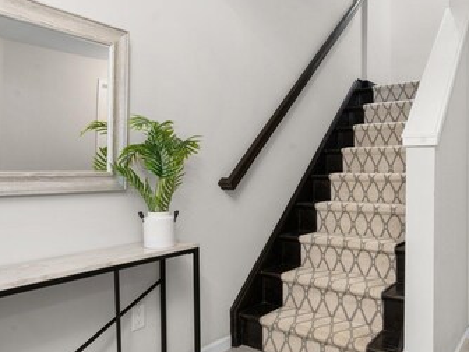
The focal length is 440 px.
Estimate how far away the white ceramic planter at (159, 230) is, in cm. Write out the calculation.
Endpoints: (159, 212), (159, 250)
Actual span ~ 16.2 cm
Span in pixels = 250 - 212 = 38 px
Distance = focal length * actual span / span in pixels = 440 * 16.2 / 38 = 187.6 cm
